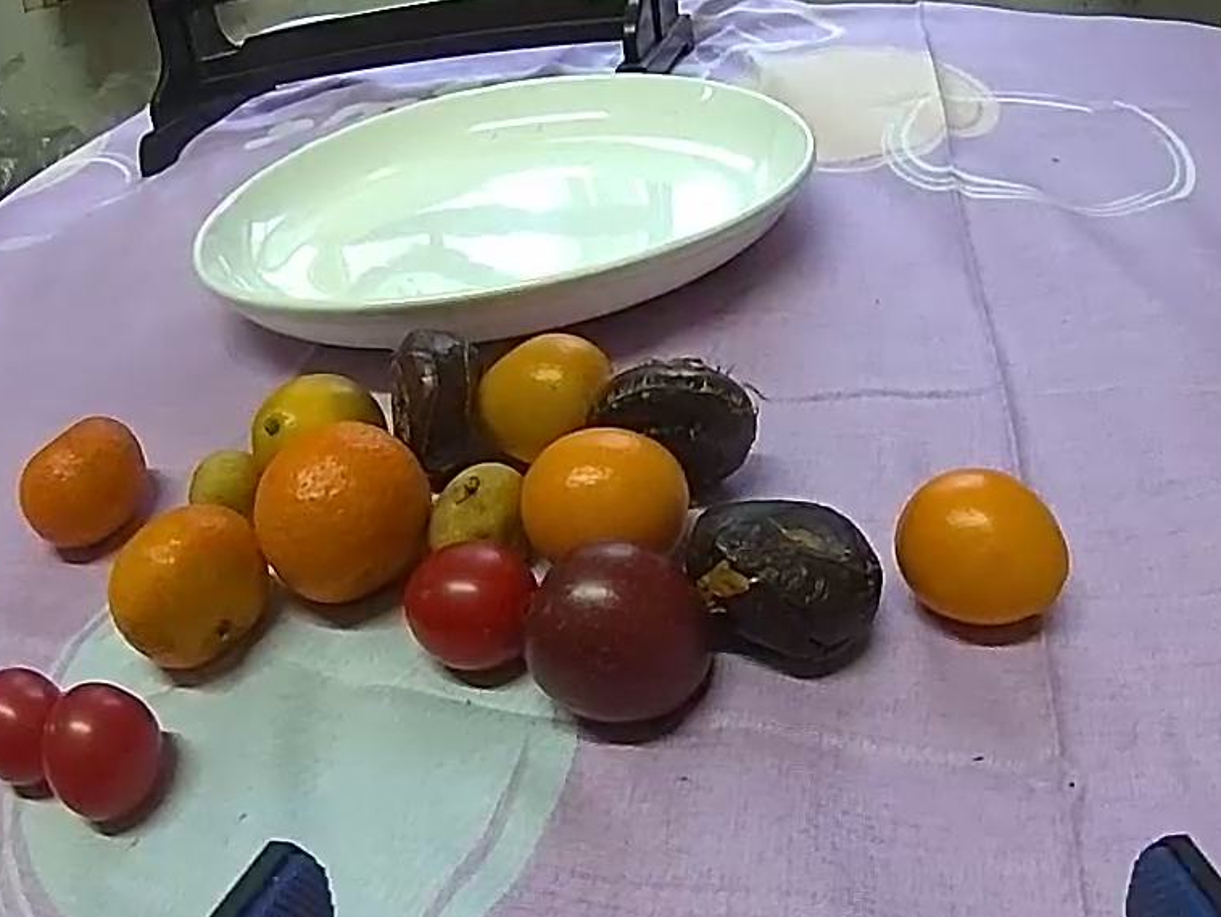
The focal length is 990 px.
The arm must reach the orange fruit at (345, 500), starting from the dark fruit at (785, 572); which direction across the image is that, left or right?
left

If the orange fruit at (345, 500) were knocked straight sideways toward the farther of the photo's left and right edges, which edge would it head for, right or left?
right

